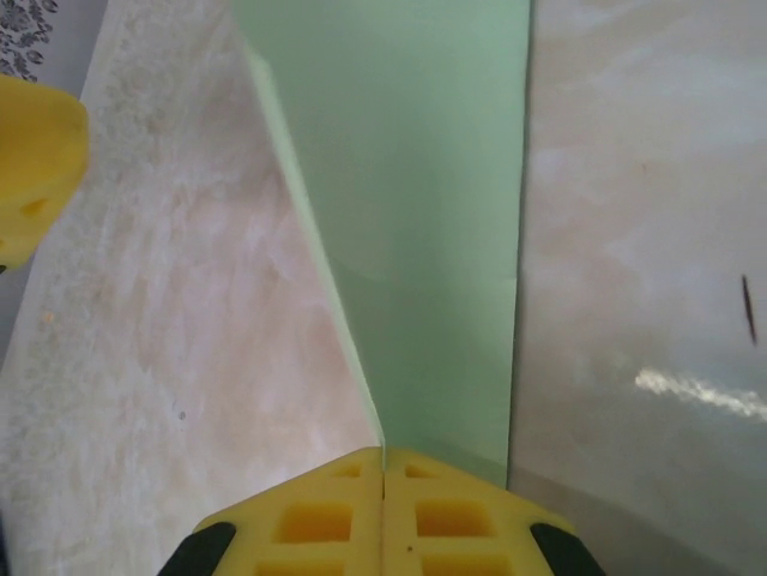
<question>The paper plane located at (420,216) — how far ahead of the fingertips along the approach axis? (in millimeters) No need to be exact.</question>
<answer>approx. 41 mm</answer>
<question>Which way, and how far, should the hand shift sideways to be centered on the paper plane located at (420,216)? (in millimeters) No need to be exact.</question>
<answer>right 8 mm</answer>
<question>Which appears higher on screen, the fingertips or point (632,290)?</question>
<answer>point (632,290)</answer>
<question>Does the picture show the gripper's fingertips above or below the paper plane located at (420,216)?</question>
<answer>below</answer>
